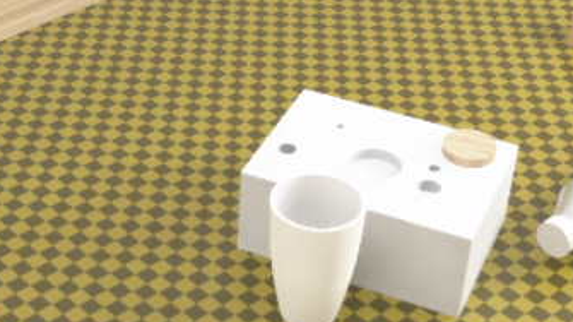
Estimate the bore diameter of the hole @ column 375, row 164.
4.3 cm.
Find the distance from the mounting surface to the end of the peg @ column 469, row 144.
0.8 cm.
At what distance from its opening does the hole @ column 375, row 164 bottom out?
1.1 cm.
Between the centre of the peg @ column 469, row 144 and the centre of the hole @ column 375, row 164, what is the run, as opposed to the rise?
7.7 cm.
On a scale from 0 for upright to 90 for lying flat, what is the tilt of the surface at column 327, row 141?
90°.
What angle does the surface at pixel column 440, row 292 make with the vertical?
0°.
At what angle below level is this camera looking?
36°.
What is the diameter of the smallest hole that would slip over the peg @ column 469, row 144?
4.2 cm.
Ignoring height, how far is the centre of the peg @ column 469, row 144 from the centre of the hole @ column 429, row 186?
5.8 cm.
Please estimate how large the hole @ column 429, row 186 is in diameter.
1.8 cm.
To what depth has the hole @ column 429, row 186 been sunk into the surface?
1.1 cm.
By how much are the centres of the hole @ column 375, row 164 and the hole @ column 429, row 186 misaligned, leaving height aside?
4.7 cm.
